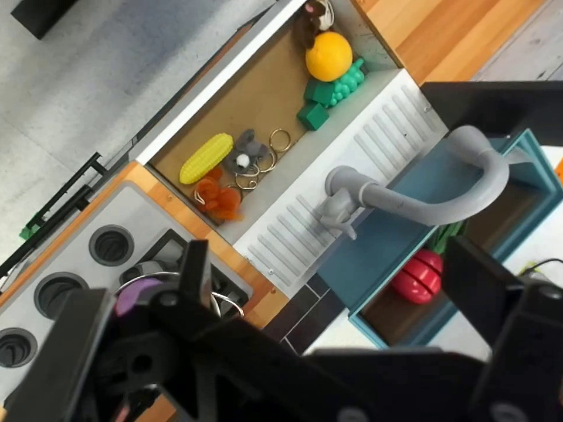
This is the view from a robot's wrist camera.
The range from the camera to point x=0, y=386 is 465 mm.
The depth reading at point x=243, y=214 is 583 mm.
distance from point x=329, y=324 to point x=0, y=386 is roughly 384 mm
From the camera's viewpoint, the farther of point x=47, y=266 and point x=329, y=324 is point x=329, y=324.
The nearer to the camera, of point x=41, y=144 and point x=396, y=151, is point x=396, y=151.
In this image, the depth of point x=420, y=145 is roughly 586 mm.
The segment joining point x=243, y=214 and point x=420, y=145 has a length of 255 mm.
